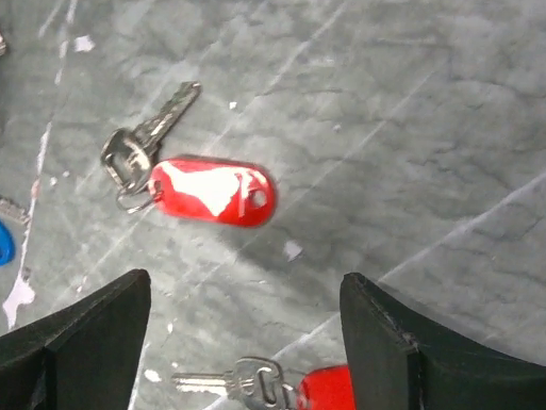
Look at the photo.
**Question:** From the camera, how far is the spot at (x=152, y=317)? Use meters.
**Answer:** 0.195m

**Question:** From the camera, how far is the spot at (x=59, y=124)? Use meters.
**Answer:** 0.191m

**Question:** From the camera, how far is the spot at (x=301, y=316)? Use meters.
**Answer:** 0.169m

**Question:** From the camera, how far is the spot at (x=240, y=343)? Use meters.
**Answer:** 0.181m

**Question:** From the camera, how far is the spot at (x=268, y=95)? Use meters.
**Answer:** 0.155m

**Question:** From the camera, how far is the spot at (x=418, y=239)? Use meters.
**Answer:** 0.147m

